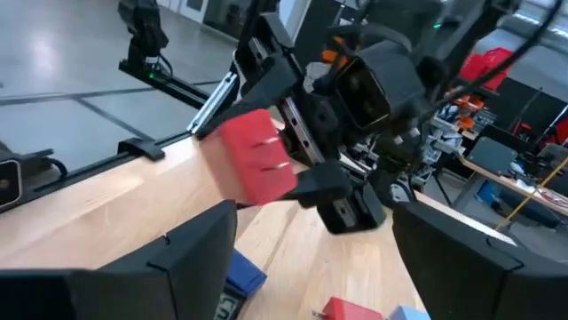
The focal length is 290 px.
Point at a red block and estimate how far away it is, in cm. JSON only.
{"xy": [243, 150], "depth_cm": 14.6}
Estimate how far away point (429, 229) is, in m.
0.082
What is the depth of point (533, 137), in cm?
417.5
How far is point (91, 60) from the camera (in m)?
2.983
